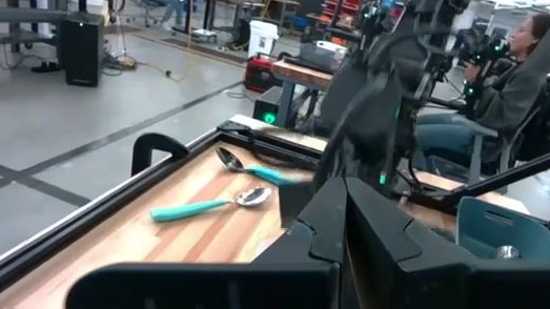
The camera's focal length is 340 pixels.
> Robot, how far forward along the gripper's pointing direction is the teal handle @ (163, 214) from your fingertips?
313 millimeters
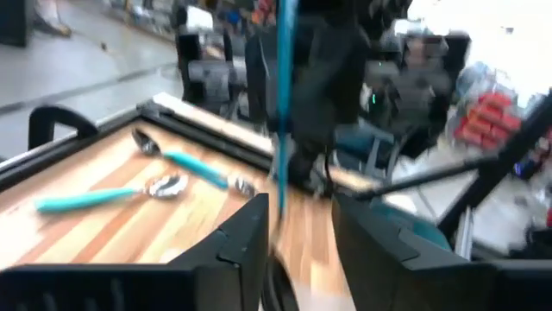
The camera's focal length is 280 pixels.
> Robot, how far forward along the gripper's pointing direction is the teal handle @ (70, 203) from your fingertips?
207 millimeters
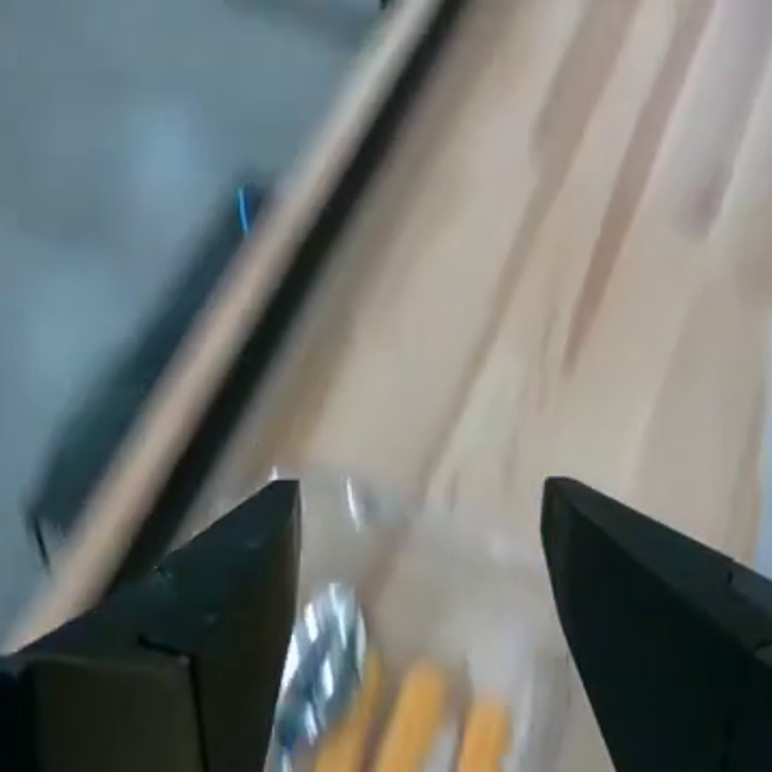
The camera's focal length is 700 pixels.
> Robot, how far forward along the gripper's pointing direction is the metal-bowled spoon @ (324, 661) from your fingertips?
145 millimeters
